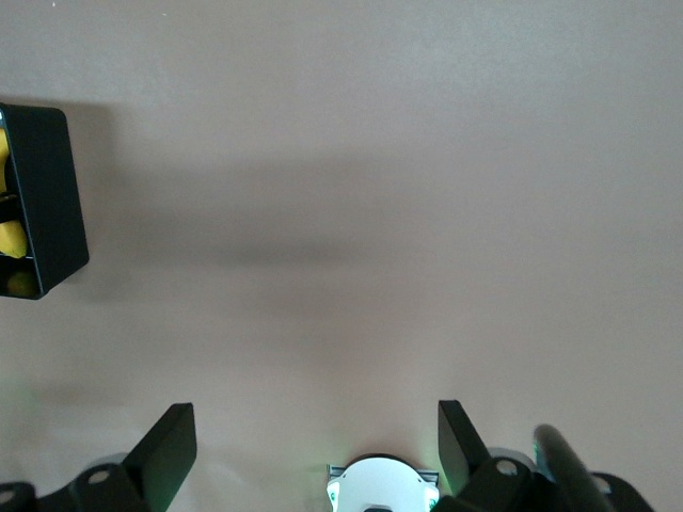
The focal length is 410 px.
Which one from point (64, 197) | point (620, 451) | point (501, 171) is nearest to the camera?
point (501, 171)

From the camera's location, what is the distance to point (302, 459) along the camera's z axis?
70.5 centimetres

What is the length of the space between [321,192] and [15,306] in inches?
21.27

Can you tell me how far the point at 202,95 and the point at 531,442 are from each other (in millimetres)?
688

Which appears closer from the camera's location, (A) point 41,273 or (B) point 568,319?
(A) point 41,273

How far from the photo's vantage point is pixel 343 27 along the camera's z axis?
0.465 meters

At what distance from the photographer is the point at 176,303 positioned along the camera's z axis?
0.622m

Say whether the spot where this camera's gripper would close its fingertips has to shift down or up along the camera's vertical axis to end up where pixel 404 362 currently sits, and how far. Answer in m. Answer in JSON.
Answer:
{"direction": "down", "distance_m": 0.095}

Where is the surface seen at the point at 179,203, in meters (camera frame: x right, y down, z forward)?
(-0.225, -0.075, 0.563)

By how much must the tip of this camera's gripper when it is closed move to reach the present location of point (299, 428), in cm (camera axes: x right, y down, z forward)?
(-6.3, 22.3, 51.7)

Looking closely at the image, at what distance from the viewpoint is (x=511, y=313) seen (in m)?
0.564

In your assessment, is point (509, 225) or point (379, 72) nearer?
point (379, 72)

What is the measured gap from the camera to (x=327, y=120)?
0.503 m

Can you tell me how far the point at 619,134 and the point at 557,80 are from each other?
9.7cm

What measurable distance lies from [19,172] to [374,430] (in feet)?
1.953

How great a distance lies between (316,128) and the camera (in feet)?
1.666

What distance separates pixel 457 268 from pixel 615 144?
0.232 m

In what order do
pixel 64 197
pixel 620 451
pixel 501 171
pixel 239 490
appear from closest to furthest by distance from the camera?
pixel 501 171, pixel 64 197, pixel 620 451, pixel 239 490

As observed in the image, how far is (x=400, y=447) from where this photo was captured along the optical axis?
670 mm

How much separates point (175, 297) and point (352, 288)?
0.268 m

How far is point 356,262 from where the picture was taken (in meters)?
0.565

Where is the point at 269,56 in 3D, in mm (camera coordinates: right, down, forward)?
(-88, -238, 484)

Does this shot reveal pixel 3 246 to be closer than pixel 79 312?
Yes

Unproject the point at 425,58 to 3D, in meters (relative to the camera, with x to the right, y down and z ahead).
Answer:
(0.092, -0.227, 0.467)

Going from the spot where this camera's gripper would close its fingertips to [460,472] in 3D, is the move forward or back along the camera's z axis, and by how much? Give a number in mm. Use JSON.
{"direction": "back", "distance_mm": 41}

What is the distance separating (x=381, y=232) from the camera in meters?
0.546

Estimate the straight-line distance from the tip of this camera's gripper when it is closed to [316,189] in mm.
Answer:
400
